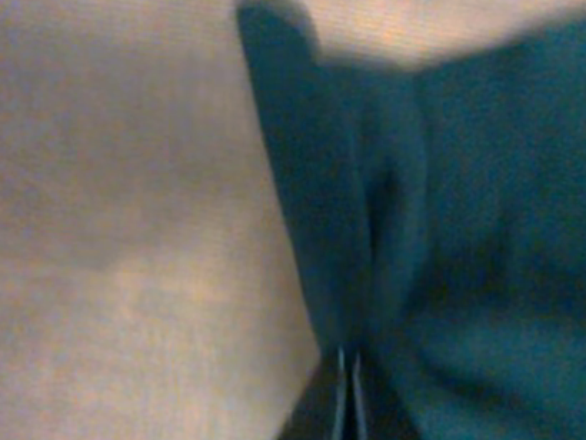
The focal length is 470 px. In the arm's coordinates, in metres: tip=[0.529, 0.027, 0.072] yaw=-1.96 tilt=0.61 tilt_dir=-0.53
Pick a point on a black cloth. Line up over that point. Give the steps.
Black cloth: at (543, 195)
Where the gripper would land: (327, 340)
Offset right in the picture: about 0.084 m
Offset up in the picture: about 0.055 m
Picture right, in the arm's axes = (cos(yaw), sin(yaw)) = (cos(-1.96), sin(-1.96)) = (-0.379, -0.925)
Picture up, in the arm's axes = (-sin(yaw), cos(yaw)) = (0.925, -0.379)
Move = offset right * picture right + offset up * picture up = 0.084 * (-0.379, -0.925) + 0.055 * (0.925, -0.379) = (0.019, -0.099) m
Target = tip + move = (0.529, 0.027) + (0.019, -0.099) = (0.548, -0.072) m
Length of the move = sqrt(0.019^2 + (-0.099)^2) = 0.101 m
Already lined up (within 0.02 m)? 0.101 >= 0.02, so no
